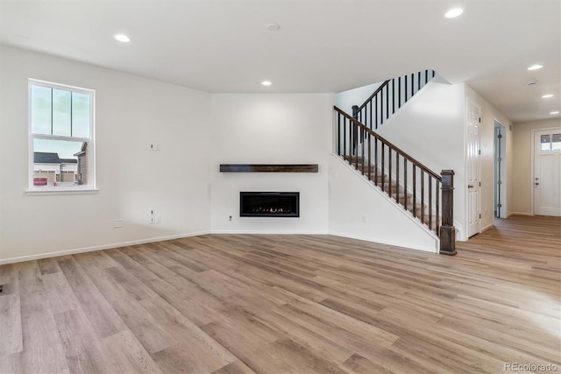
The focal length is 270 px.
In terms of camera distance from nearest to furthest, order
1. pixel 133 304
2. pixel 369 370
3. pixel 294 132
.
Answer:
pixel 369 370 → pixel 133 304 → pixel 294 132

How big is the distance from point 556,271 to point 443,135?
8.57 feet

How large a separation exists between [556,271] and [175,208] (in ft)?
18.3

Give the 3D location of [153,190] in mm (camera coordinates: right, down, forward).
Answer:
(-2218, 61, 4719)

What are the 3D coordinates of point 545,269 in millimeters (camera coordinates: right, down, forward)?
(3267, 1015, 3320)

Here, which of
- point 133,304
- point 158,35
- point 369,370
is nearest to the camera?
point 369,370

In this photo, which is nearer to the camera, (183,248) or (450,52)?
(450,52)

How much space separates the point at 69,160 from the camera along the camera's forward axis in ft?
13.2

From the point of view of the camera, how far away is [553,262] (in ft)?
11.8

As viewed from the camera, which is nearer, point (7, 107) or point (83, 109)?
point (7, 107)

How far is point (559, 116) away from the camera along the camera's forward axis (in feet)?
23.9

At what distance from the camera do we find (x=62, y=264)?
3477 millimetres

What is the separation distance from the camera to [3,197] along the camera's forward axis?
3438 millimetres

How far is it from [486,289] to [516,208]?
733 cm

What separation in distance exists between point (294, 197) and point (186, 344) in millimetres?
3798

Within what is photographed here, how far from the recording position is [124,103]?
4.38 m

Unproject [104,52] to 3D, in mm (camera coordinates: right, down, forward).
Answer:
(-2373, -1811, 3639)

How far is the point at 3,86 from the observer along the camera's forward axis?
11.2ft

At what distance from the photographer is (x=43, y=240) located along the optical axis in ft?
12.2

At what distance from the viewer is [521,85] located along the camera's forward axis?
4.84 meters

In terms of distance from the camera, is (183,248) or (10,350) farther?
(183,248)

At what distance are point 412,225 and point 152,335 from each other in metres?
3.88

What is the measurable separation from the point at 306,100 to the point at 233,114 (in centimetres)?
150
